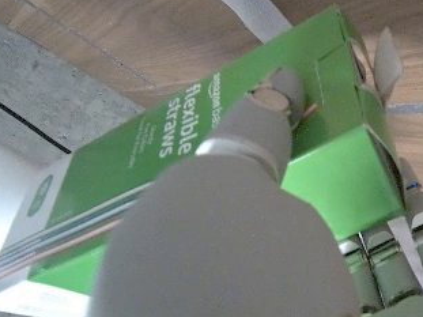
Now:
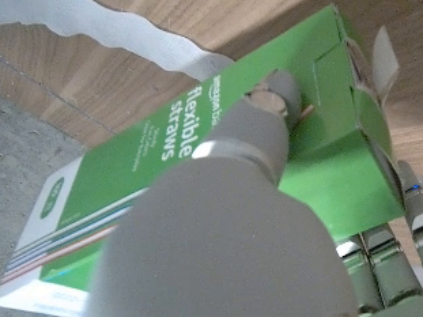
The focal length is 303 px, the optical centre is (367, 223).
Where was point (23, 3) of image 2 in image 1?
out of view
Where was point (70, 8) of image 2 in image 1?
out of view
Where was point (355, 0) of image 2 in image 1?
out of view
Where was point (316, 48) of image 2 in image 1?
moved
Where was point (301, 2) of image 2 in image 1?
out of view
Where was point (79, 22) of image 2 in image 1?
out of view
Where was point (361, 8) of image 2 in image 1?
out of view
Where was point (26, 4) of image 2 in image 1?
out of view
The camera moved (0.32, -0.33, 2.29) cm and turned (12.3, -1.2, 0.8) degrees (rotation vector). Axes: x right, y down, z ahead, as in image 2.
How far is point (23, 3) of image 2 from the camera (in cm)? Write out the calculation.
In image 1: out of view, so can't triangulate
Estimated depth: about 30.1 cm
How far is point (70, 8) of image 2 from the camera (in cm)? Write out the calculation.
In image 1: out of view, so can't triangulate
Estimated depth: about 28.4 cm
